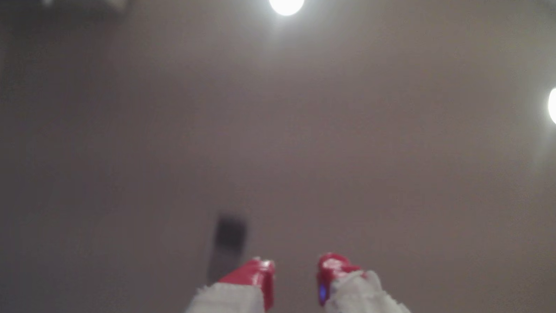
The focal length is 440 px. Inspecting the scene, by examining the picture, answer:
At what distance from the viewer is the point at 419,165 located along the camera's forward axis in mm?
906

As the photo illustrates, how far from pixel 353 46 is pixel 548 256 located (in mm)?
738

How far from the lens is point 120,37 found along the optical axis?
914 millimetres

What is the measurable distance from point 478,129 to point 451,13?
28.2 cm

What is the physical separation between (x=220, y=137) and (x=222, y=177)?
85 millimetres

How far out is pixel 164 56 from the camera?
0.912m

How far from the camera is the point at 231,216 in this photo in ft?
2.993

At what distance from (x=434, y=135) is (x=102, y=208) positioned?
76.3cm

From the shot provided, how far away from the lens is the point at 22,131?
92.4 cm

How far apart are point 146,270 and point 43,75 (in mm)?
551

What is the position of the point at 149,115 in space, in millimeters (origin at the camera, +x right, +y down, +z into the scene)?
(-281, -92, 915)

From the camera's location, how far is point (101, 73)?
916mm

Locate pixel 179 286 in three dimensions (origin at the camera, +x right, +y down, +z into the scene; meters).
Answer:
(-0.220, 0.288, 0.912)

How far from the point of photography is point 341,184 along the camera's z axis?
0.909m

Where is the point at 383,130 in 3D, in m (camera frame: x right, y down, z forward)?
(0.223, -0.056, 0.907)

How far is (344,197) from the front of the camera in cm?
90.9

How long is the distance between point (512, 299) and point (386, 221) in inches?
16.72

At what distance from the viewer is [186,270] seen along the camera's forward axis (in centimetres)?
91.2
